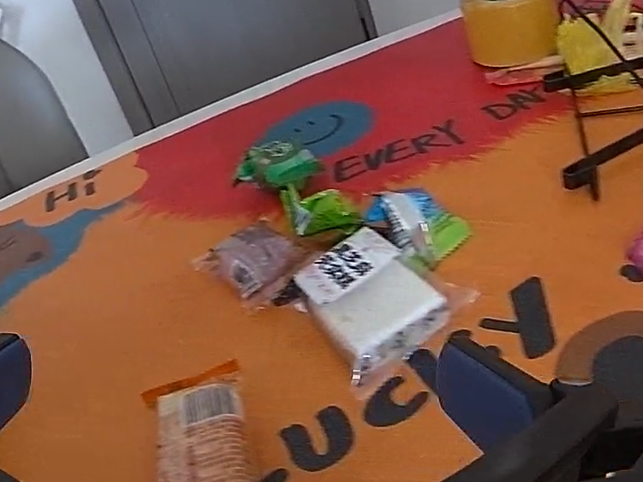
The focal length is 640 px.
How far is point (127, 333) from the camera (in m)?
0.36
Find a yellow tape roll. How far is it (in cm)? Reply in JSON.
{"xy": [506, 23], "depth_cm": 44.7}
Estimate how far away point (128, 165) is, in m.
0.56
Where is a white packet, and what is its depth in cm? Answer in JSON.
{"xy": [371, 299], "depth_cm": 27.9}
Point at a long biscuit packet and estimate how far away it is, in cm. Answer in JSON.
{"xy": [208, 435], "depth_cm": 24.7}
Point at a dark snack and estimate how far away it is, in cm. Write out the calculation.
Location: (255, 260)
Edge pixels: (236, 293), (287, 236)
Apparent span = √((287 - 236)² + (293 - 236)²) = 76 px
Real span ≈ 4.2 cm
Distance = focal length × real span / apparent span = 640 × 4.2 / 76 = 35.4 cm
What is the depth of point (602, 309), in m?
0.25
